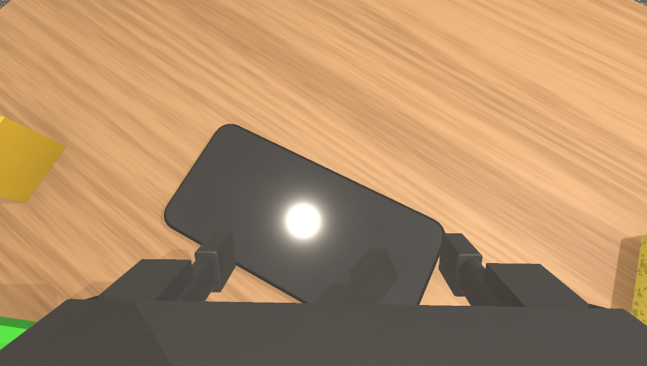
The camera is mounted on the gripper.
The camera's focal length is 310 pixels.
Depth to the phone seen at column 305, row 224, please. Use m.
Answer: 0.173 metres
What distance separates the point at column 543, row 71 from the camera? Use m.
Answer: 0.203 metres
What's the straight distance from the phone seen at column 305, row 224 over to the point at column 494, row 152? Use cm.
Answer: 12.3 centimetres
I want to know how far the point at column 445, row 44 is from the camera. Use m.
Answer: 0.212 metres
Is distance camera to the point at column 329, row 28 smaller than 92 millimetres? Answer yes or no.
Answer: no
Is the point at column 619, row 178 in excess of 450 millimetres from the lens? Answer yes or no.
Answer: no
